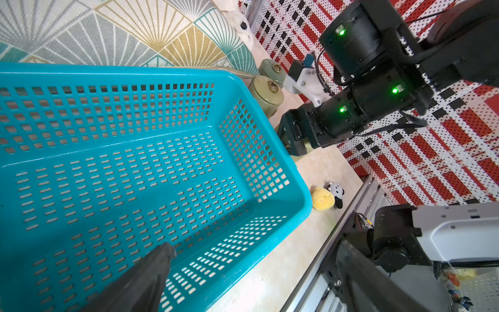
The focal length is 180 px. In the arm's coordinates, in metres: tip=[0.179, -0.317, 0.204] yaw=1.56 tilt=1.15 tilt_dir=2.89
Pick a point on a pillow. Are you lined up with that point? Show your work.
Pillow: at (118, 33)
Where the gripper would land if it went straight down: (193, 270)
Offset right in the image ≈ -0.149 m
Offset up in the image ≈ 0.223 m
Image right, in the arm's axes = (cos(yaw), sin(yaw)) = (cos(1.56), sin(1.56)) = (0.011, 1.000)
Image up, in the arm's axes = (-sin(yaw), cos(yaw)) = (-1.000, 0.011)
Move = offset right × image right + offset up × image up = -0.149 × (0.011, 1.000) + 0.223 × (-1.000, 0.011) = (-0.225, -0.147) m
Target = tip + move = (0.179, -0.317) + (-0.225, -0.147) = (-0.046, -0.464) m
Distance to move = √((-0.225)² + (-0.147)²) = 0.269 m
Lined up (within 0.02 m)? 0.269 ≥ 0.02, so no
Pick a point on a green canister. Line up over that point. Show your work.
Green canister: at (266, 91)
Where the gripper would land if it went straight down: (193, 270)
Offset right in the image ≈ 0.086 m
Offset up in the image ≈ 0.301 m
Image right, in the arm's axes = (cos(yaw), sin(yaw)) = (cos(1.56), sin(1.56)) = (0.011, 1.000)
Image up, in the arm's axes = (-sin(yaw), cos(yaw)) = (-1.000, 0.011)
Move = offset right × image right + offset up × image up = 0.086 × (0.011, 1.000) + 0.301 × (-1.000, 0.011) = (-0.300, 0.089) m
Target = tip + move = (0.179, -0.317) + (-0.300, 0.089) = (-0.121, -0.228) m
Distance to move = √((-0.300)² + 0.089²) = 0.313 m
Already lined up (within 0.02 m)? 0.313 ≥ 0.02, so no
